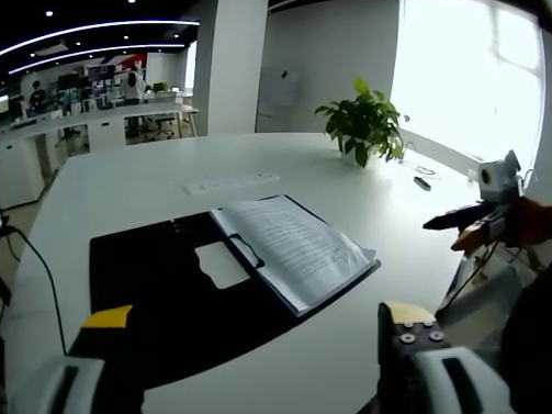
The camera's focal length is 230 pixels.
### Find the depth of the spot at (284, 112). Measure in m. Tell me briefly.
The spot at (284, 112) lies at roughly 3.443 m from the camera.

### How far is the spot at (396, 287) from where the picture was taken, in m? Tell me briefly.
The distance between the lens and the spot at (396, 287) is 0.367 m.

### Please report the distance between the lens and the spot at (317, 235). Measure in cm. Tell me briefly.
The z-distance from the camera to the spot at (317, 235) is 46.3 cm.

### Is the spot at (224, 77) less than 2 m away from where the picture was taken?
No

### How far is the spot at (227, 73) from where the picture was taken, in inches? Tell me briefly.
The spot at (227, 73) sits 99.7 in from the camera.

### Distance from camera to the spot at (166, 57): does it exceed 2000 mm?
Yes

